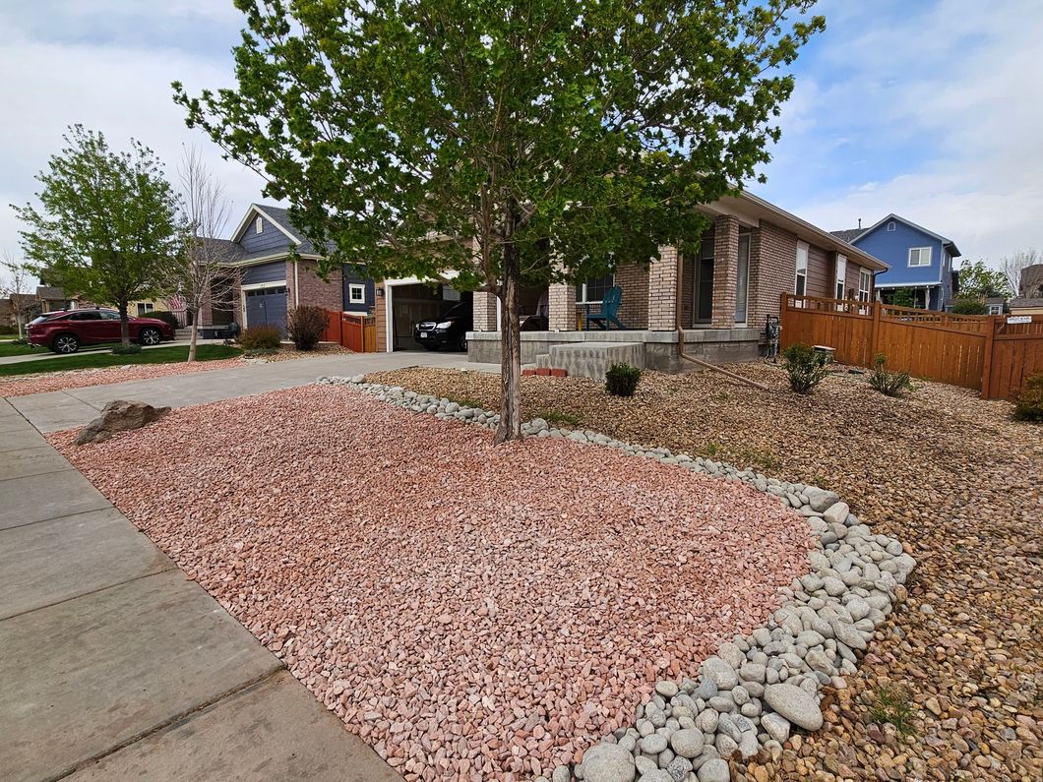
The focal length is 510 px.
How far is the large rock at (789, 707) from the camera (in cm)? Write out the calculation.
Endpoints: (766, 685), (822, 725)
Physical span ~ 27.9 cm
Span in pixels = sqrt((822 - 766)**2 + (725 - 685)**2) = 69 px
Depth = focal length * physical span / span in pixels = 510 * 27.9 / 69 = 206.2 cm
